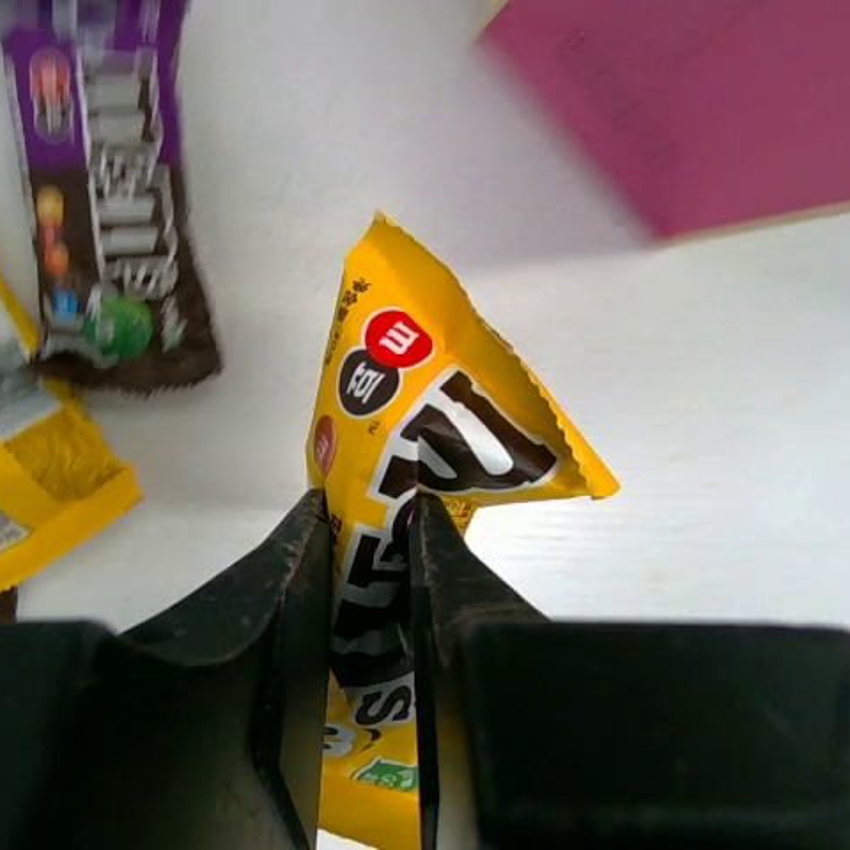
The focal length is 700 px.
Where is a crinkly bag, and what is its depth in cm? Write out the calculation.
Location: (89, 62)
Endpoints: (26, 200), (185, 185)
Apparent size = sqrt((185 - 26)^2 + (200 - 185)^2) = 160 px
Real size: about 5.0 cm
Depth = focal length * real size / apparent size = 700 * 5.0 / 160 = 21.9 cm
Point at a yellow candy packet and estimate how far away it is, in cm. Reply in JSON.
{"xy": [427, 402], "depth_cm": 13.2}
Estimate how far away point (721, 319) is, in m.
0.307
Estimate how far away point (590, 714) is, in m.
0.031
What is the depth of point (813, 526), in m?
0.336
